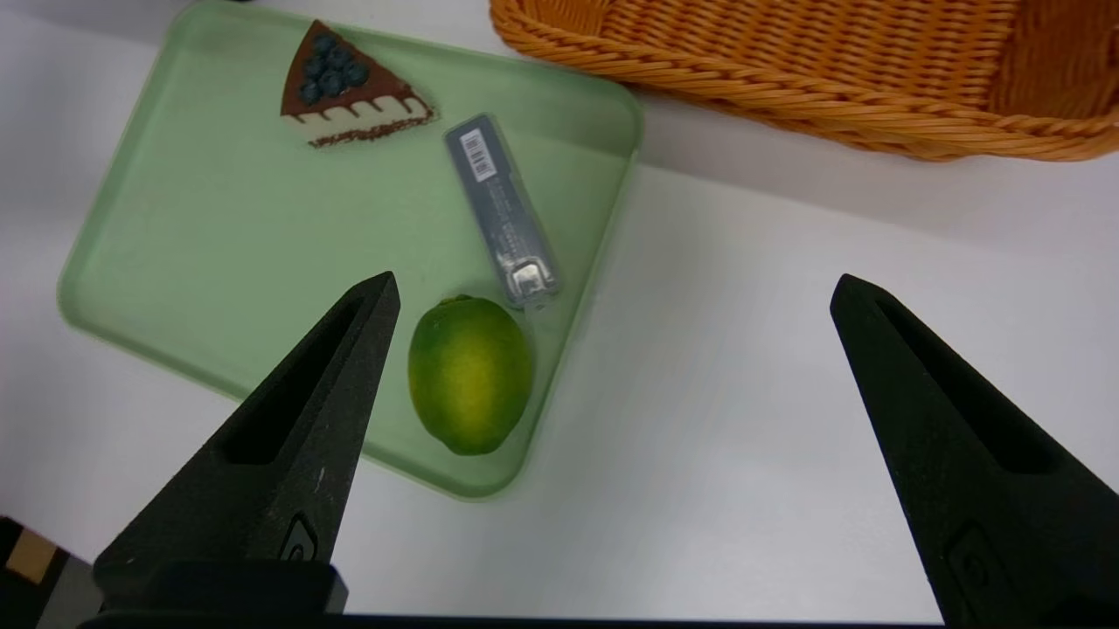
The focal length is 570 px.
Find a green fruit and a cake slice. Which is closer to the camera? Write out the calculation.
Green fruit: at (468, 352), depth: about 28.5 cm
Cake slice: at (351, 101), depth: about 34.8 cm
Compare the depths: 28.5 < 34.8
Closer to the camera: green fruit
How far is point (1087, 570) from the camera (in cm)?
6.1
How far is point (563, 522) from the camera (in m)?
0.32
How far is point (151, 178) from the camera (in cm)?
42.6
